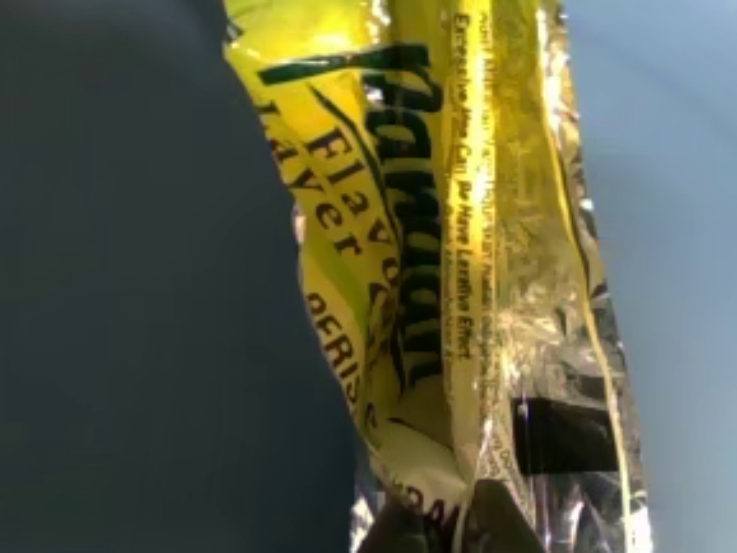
### Distance from camera to the point at x=391, y=342: does it exceed 8.5 inches?
No.

### Depth check: is the point at x=200, y=256 in front of the yellow-green snack wrapper at pixel x=434, y=207 from the camera's point of view?
No.

### With the point at x=427, y=426 as zero, what's the depth of the point at x=238, y=258 in inches?
The point at x=238, y=258 sits deeper in the scene than the point at x=427, y=426, by 0.9 inches.

### In this picture, how far from the camera is the point at x=274, y=335 in inches?
The estimated depth of the point at x=274, y=335 from the camera is 4.5 inches.

### At what distance from the camera does the point at x=123, y=299 appear in inches?
The z-distance from the camera to the point at x=123, y=299 is 4.5 inches.

### camera to the point at x=386, y=123 distance pls
(in inches)
Looking through the camera, the point at x=386, y=123 is about 3.7 inches away.

